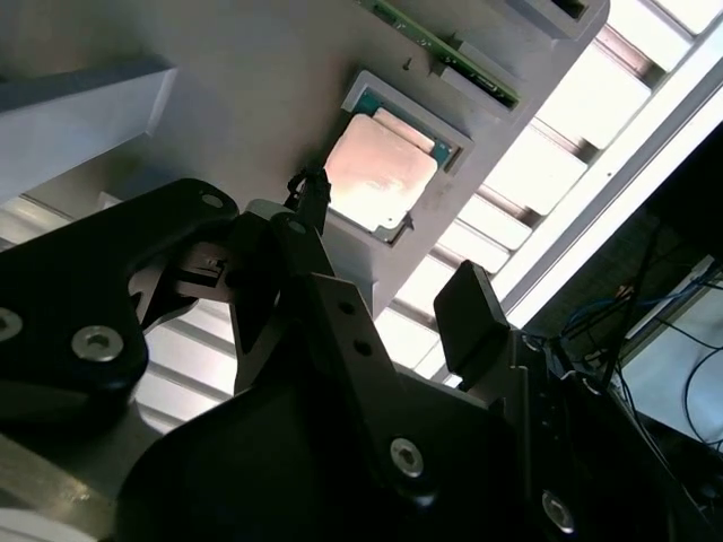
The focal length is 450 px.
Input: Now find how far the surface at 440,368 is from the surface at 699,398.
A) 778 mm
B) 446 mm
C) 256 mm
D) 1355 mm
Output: D
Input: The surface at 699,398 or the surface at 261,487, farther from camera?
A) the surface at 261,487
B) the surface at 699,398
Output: B
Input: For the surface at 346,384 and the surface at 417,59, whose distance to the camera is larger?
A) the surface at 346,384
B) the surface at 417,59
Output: B
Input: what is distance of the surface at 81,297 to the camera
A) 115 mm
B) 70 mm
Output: B
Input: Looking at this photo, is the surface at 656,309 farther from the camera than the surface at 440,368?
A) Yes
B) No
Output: A
